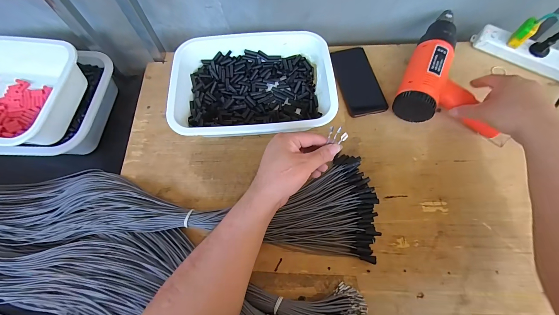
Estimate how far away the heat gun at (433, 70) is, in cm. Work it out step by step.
Edges: (444, 11), (493, 138)
Physical size across the view ≈ 26.1 cm
Size in the image = sqrt((493 - 444)^2 + (138 - 11)^2) = 136 px
Focal length ≈ 250 px
Distance = focal length * physical size / size in the image = 250 * 26.1 / 136 = 48.0 cm
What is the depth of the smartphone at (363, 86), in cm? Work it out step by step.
Edges: (346, 49), (370, 113)
Physical size across the view ≈ 14.5 cm
Size in the image = sqrt((370 - 346)^2 + (113 - 49)^2) = 68 px
Distance = focal length * physical size / size in the image = 250 * 14.5 / 68 = 53.3 cm
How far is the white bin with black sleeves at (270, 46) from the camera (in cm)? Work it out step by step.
Edges: (168, 89), (335, 77)
Physical size across the view ≈ 32.5 cm
Size in the image = sqrt((335 - 168)^2 + (89 - 77)^2) = 167 px
Distance = focal length * physical size / size in the image = 250 * 32.5 / 167 = 48.7 cm
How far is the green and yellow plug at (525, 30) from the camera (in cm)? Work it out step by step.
Edges: (508, 46), (537, 19)
Physical size across the view ≈ 7.9 cm
Size in the image = sqrt((537 - 508)^2 + (46 - 19)^2) = 40 px
Distance = focal length * physical size / size in the image = 250 * 7.9 / 40 = 49.4 cm
